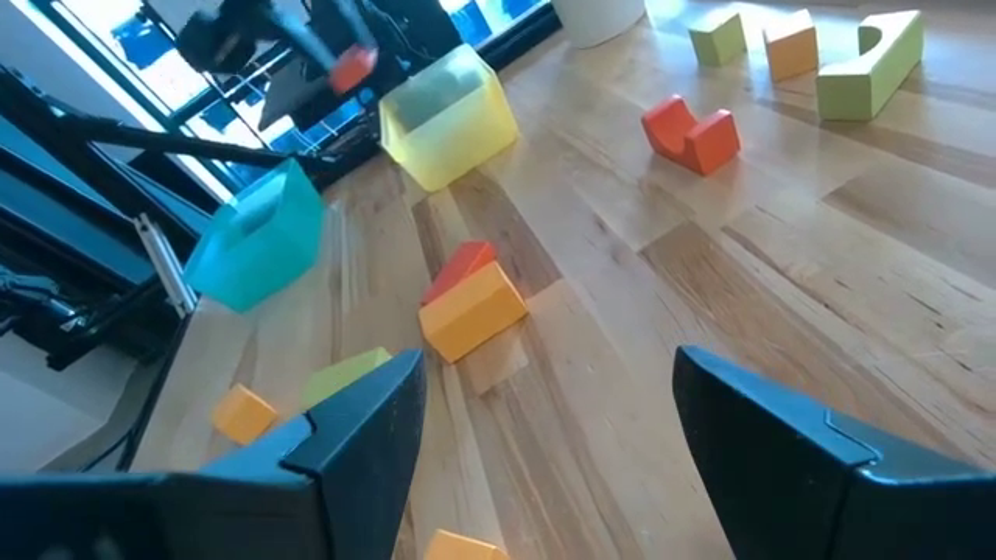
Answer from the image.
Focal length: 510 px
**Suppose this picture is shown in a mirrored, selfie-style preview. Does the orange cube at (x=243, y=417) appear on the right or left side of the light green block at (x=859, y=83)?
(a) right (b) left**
(a)

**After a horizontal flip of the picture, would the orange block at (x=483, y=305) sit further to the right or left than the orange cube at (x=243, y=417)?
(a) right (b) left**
(b)

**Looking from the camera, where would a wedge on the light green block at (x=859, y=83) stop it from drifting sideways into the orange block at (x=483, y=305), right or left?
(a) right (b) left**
(b)

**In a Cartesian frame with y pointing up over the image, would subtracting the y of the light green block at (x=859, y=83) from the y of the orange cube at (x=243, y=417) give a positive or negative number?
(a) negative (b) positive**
(a)

